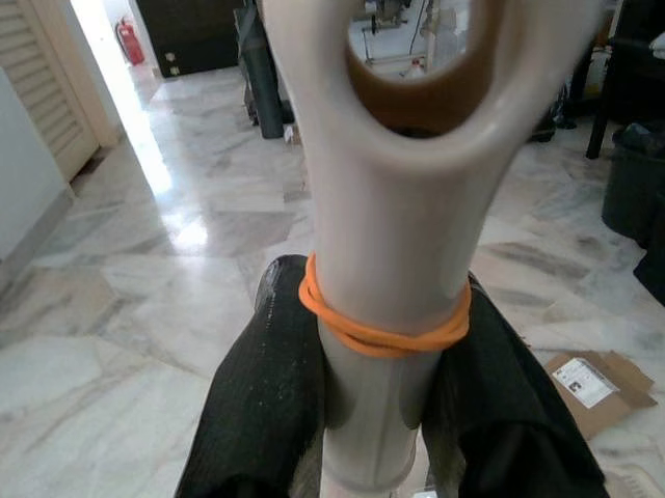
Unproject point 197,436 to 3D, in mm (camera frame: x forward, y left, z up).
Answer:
(57, 19, -25)

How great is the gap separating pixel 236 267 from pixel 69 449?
65.2 centimetres

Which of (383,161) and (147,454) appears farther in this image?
(147,454)

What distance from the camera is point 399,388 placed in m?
0.066

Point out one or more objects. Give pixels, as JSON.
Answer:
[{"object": "orange rubber band", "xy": [386, 337]}]

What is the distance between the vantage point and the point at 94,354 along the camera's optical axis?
44.73 inches

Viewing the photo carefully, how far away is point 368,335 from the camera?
5.8cm

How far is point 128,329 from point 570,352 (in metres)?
1.160

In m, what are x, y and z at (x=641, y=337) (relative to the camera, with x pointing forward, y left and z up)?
(1.003, -0.720, -0.216)

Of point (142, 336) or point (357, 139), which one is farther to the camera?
point (142, 336)

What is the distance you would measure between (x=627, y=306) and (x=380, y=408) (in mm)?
1260

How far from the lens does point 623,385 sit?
89.7 centimetres

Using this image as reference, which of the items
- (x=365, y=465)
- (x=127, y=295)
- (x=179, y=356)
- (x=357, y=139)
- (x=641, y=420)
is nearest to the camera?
(x=357, y=139)

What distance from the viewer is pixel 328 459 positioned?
0.087m

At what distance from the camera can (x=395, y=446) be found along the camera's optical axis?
0.264 ft

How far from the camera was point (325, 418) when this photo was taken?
7.8 centimetres

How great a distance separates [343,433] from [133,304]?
136.8 cm

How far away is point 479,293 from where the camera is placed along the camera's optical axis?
0.251 ft
